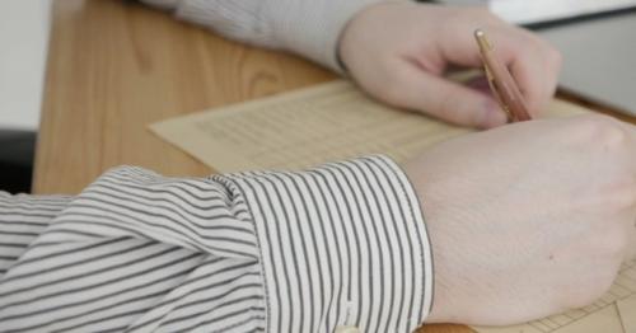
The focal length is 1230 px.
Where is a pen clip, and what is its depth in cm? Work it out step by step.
Position in the image: (496, 92)
Edge pixels: (483, 62), (510, 120)
Apparent size = √((510 - 483)² + (120 - 62)²) = 64 px
Physical size ≈ 3.8 cm
Depth = focal length × physical size / apparent size = 1230 × 3.8 / 64 = 73.0 cm
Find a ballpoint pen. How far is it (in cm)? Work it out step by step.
Position in the image: (501, 81)
Edge pixels: (476, 29), (522, 120)
Apparent size = √((522 - 476)² + (120 - 29)²) = 102 px
Physical size ≈ 5.9 cm
Depth = focal length × physical size / apparent size = 1230 × 5.9 / 102 = 71.1 cm
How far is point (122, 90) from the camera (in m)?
0.816
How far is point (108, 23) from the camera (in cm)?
92.6
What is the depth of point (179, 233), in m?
0.574
